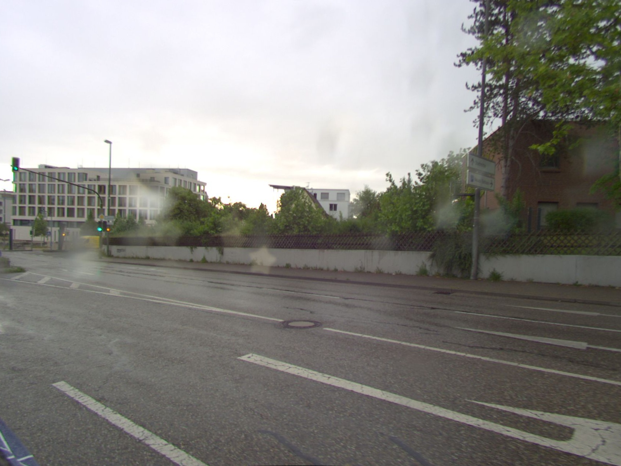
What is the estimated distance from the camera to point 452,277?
13.9m

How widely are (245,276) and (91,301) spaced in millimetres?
8340

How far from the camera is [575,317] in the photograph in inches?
457

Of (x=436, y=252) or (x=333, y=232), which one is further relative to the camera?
(x=333, y=232)

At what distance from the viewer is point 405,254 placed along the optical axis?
600 inches

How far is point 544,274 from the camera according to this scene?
40.1 feet

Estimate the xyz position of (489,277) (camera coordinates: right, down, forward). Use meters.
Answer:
(6.03, 1.46, 13.26)

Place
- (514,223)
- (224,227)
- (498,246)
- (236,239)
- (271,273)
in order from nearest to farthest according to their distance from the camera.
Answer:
1. (498,246)
2. (514,223)
3. (271,273)
4. (236,239)
5. (224,227)

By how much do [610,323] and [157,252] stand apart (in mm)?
25952

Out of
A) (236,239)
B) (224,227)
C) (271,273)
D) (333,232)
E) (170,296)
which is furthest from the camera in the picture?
(224,227)

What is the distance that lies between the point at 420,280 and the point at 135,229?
38738 millimetres

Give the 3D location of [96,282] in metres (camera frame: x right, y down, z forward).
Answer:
(-8.08, 1.82, 14.39)

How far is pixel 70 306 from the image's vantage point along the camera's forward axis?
8.67m

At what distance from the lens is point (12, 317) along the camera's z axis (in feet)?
24.6

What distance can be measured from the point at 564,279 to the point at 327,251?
9180 millimetres

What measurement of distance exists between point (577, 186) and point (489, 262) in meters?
16.5

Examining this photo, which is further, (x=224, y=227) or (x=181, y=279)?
(x=224, y=227)

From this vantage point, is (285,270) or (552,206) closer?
(285,270)

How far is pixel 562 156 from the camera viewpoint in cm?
2532

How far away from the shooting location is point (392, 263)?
1556 cm

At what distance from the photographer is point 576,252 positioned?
12.7 metres

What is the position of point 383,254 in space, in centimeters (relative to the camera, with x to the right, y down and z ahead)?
(295, 85, 1583)

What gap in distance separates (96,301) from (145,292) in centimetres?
207
